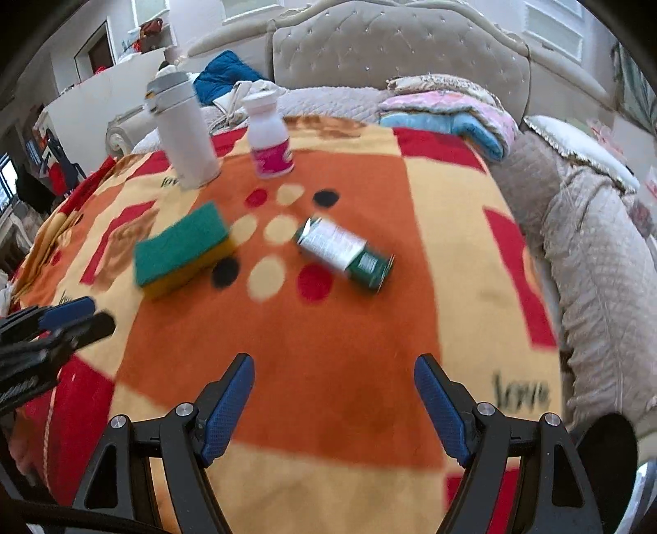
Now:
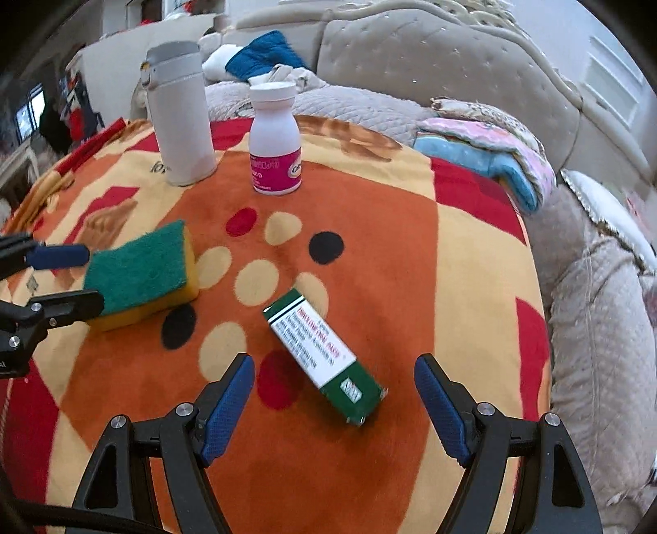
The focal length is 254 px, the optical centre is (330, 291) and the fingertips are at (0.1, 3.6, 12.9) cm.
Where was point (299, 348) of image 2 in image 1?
[324, 250]
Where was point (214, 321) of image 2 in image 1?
[254, 260]
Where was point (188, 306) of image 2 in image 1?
[230, 258]
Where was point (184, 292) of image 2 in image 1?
[228, 243]
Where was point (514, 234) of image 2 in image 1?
[473, 167]
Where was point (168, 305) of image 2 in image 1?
[214, 260]
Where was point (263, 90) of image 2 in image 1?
[252, 99]
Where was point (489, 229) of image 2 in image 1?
[451, 167]
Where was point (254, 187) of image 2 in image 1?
[258, 175]
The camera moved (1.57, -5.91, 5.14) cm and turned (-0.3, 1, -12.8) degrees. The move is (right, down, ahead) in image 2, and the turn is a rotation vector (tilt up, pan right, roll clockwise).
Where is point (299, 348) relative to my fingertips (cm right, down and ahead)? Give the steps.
In image 1: (324, 250)
Lens distortion: small
Without the rotation = (324, 250) rotated by (0.3, -1, 12.8) degrees = (329, 248)
Disparity in y = 248 − 348 = -100 px
Pixels from centre = 248 − 291 = -43 px
Depth = (focal length × move down − pixels from centre × move ahead) ÷ disparity = (254 × (-5.91) − (-43) × 5.14) ÷ (-100) = (-1501.14 − (-221.02)) ÷ (-100) = -1280.12 ÷ (-100) = 12.8 cm
Right of the camera = (x − centre x) × depth ÷ focal length = (299 − 330) × 12.8 ÷ 254 = -1.6 cm
Down from the camera = (y − centre y) × depth ÷ focal length = (348 − 291) × 12.8 ÷ 254 = 2.9 cm
From the fingertips = (right, down, depth) − fingertips = (-1.6, 2.9, 12.8) − (0.1, 3.6, 12.9) = (-1.7, -0.7, -0.1) cm
Between the fingers? yes
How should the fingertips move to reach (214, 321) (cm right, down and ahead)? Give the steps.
In image 1: (254, 260)
Lens distortion: small
Without the rotation = (254, 260) rotated by (0.3, -1, 12.8) degrees = (258, 242)
Disparity in y = 242 − 321 = -79 px
Pixels from centre = 242 − 291 = -49 px
Depth = (focal length × move down − pixels from centre × move ahead) ÷ disparity = (254 × (-5.91) − (-49) × 5.14) ÷ (-79) = (-1501.14 − (-251.86)) ÷ (-79) = -1249.28 ÷ (-79) = 15.8 cm
Right of the camera ≈ -7.8 cm
Down from the camera ≈ 2.0 cm
From the fingertips = (right, down, depth) − fingertips = (-7.8, 2.0, 15.8) − (0.1, 3.6, 12.9) = (-7.9, -1.6, 2.9) cm
Between the fingers? no
